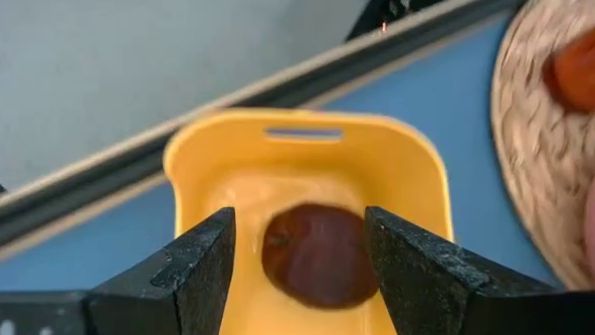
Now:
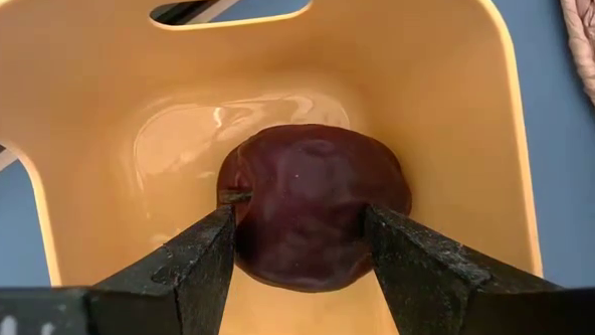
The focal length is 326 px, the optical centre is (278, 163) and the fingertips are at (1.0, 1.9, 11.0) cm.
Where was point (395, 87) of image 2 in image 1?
[384, 184]
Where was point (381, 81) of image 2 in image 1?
[376, 180]
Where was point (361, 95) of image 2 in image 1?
[363, 185]
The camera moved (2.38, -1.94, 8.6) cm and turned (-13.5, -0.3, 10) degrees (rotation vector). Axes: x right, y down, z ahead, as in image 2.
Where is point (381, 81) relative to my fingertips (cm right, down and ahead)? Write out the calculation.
Match in image 1: (376, 180)
Lens distortion: small
With the camera's turn undone = (376, 180) rotated by (13.5, 0.3, -10) degrees = (375, 85)
Disparity in x = 375 - 381 = -6 px, too small to triangulate
Estimated depth ≈ 13.2 cm
Right of the camera = (x - centre x) * depth / focal length = (381 - 278) * 13.2 / 326 = 4.2 cm
Down from the camera = (y - centre y) * depth / focal length = (81 - 163) * 13.2 / 326 = -3.3 cm
From the fingertips = (right, down, depth) - fingertips = (4.2, -3.3, 13.2) - (1.0, 1.9, 11.0) = (3.2, -5.2, 2.2) cm
Between the fingers? no
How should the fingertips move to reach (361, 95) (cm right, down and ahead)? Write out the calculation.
Match in image 1: (363, 185)
Lens distortion: small
With the camera's turn undone = (363, 185) rotated by (13.5, 0.3, -10) degrees = (362, 92)
Disparity in y = 92 - 95 = -3 px, too small to triangulate
Estimated depth ≈ 14.7 cm
Right of the camera = (x - centre x) * depth / focal length = (361 - 278) * 14.7 / 326 = 3.7 cm
Down from the camera = (y - centre y) * depth / focal length = (95 - 163) * 14.7 / 326 = -3.1 cm
From the fingertips = (right, down, depth) - fingertips = (3.7, -3.1, 14.7) - (1.0, 1.9, 11.0) = (2.7, -5.0, 3.7) cm
Between the fingers? no
